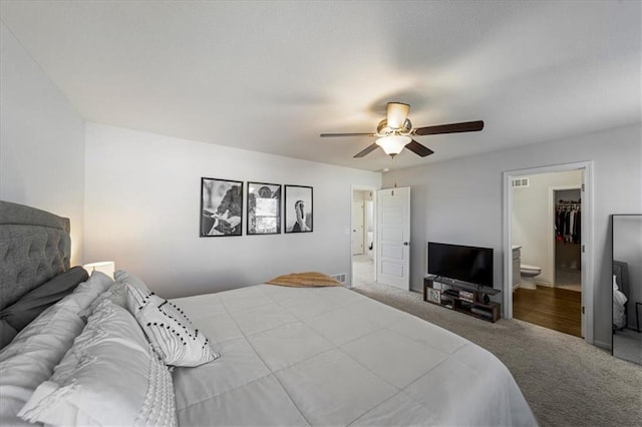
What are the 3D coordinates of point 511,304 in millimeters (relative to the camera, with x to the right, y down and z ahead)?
(2725, 1301, 3371)

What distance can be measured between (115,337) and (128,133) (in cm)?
282

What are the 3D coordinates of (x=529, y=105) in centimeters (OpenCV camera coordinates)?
(188, -97, 212)

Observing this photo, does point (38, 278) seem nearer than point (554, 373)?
Yes

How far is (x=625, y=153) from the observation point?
255cm

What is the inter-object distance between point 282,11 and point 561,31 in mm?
1517

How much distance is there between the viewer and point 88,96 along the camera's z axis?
6.69ft

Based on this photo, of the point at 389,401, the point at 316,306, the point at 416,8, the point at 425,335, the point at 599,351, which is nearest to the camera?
the point at 389,401

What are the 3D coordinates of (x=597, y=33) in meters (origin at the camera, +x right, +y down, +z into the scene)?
(1.53, -1.00, 1.30)

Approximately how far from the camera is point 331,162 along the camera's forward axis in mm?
4387

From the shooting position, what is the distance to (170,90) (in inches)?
76.1

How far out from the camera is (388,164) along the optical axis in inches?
180

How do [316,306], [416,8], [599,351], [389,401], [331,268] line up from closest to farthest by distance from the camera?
[389,401]
[416,8]
[316,306]
[599,351]
[331,268]

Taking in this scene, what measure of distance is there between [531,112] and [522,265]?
3.91 m

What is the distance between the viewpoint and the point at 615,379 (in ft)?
6.88

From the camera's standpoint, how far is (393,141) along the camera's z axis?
6.89ft

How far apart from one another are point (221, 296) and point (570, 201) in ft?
21.6

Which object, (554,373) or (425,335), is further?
(554,373)

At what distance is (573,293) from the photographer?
4.33m

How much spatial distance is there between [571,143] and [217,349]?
4.30m

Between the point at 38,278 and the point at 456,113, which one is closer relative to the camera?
the point at 38,278

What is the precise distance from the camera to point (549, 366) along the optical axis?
2.26 meters

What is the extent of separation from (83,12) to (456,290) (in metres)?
4.71
